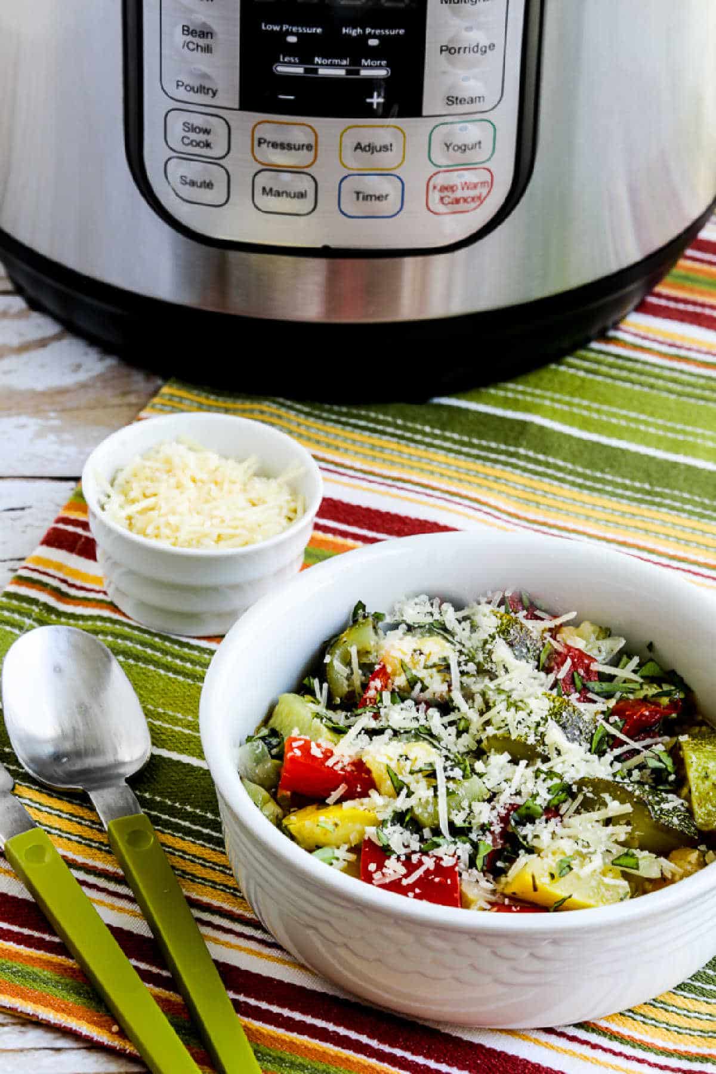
1. Give the 3D distance separating the keep warm/cancel button at (459, 190) and the yellow squash piece at (565, 886). Give it in centimeters. A rough figure will do. Return JSON.
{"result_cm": 30}
2. Who's closer to the camera, the chopped red bell pepper at (425, 880) or the shredded parmesan cheese at (201, 499)? Return JSON.
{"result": "chopped red bell pepper"}
3. what is distance of the yellow squash piece at (565, 886) to the camera
Give it in centimeters. A rough figure will do. Return JSON.
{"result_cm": 56}
4. What is the distance between the camera and the keep warm/cancel button at (459, 190) (centimeters)? A rough figure will do. Return JSON.
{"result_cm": 75}
